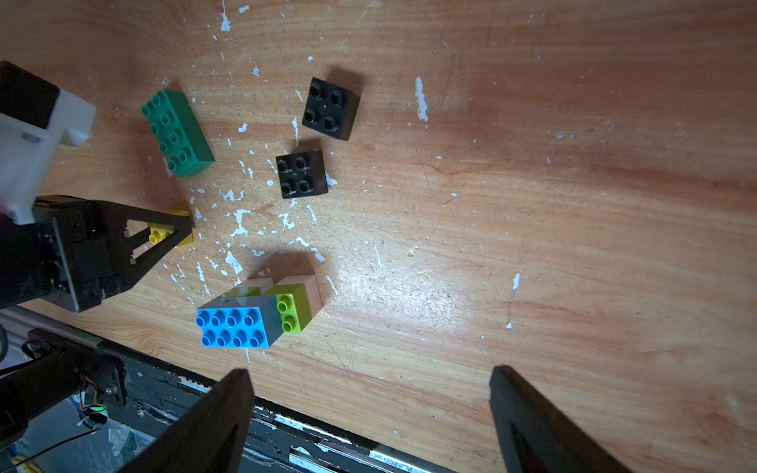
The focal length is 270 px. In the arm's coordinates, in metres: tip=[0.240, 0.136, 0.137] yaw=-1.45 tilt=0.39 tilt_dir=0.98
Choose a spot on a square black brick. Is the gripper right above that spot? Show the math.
Square black brick: pixel (332, 102)
Spot straight below the gripper: (419, 264)
Error right in the picture ≈ -0.061 m
Error up in the picture ≈ 0.111 m
Picture right, in the arm's axes = (cos(yaw), sin(yaw)) = (cos(-1.45), sin(-1.45)) = (0.121, -0.993)
Picture up, in the arm's axes = (-sin(yaw), cos(yaw)) = (0.993, 0.121)
Move = error right * picture right + error up * picture up = -0.061 * (0.121, -0.993) + 0.111 * (0.993, 0.121) = (0.103, 0.074) m
Target = tip + move = (0.240, 0.136) + (0.103, 0.074) = (0.343, 0.210) m
Length of the move = sqrt(0.103^2 + 0.074^2) = 0.127 m
Lined up (within 0.02 m)? 0.127 >= 0.02, so no
